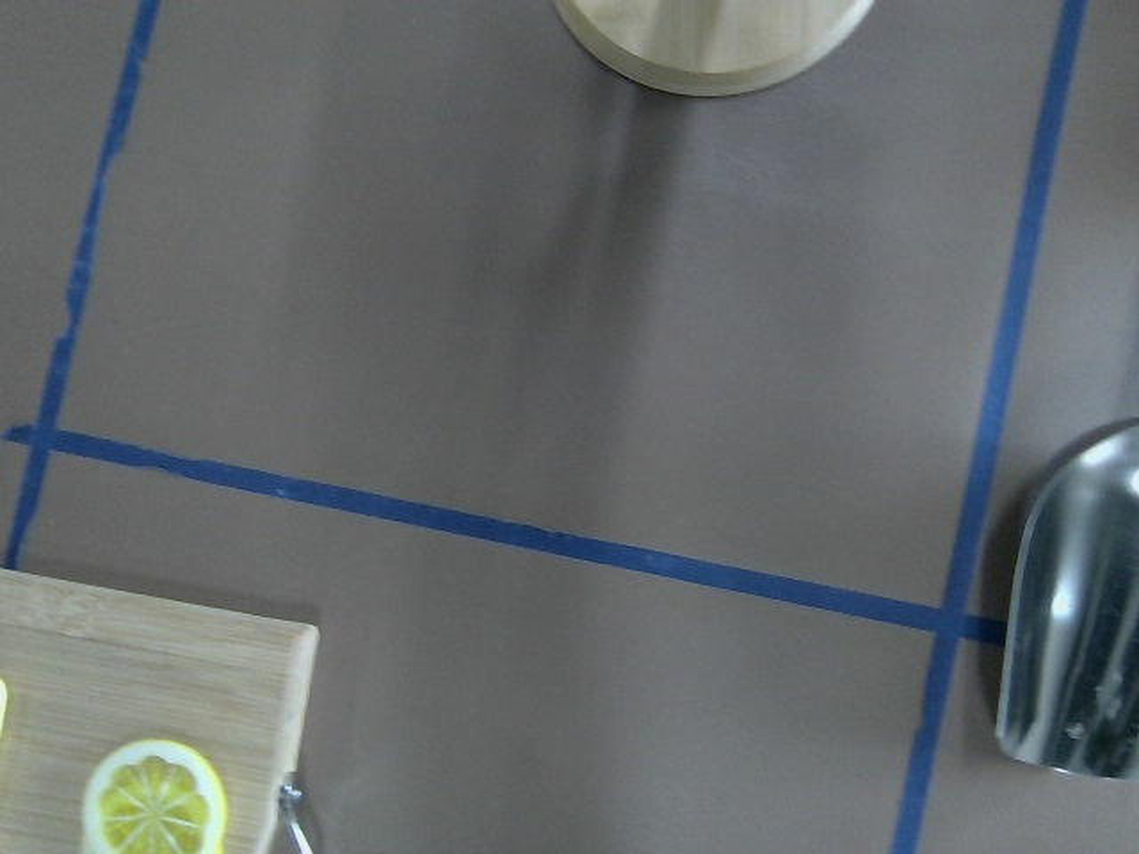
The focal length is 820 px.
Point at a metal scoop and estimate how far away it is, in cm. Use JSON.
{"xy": [1070, 685], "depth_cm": 31.6}
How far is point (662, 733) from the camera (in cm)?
34.6
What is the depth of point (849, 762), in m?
0.34
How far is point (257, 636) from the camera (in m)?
0.34
